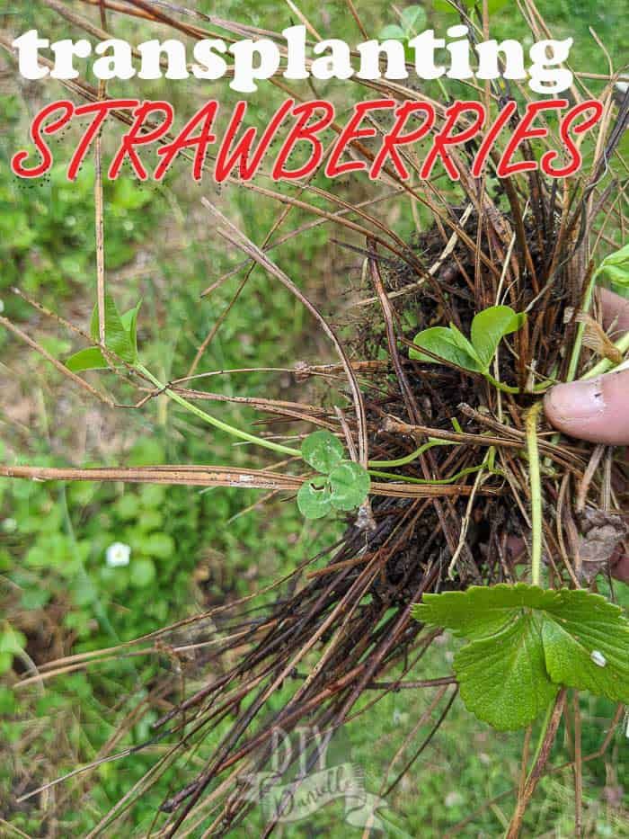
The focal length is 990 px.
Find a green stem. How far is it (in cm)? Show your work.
Position in the image: (535, 492)
Edges: (534, 406), (537, 584)
Apparent size = sqrt((537 - 534)**2 + (584 - 406)**2) = 178 px
Real size ~ 4.1 cm
Depth = focal length * real size / apparent size = 990 * 4.1 / 178 = 22.8 cm
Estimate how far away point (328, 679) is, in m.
0.248
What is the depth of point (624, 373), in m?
0.242
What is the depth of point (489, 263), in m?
0.242
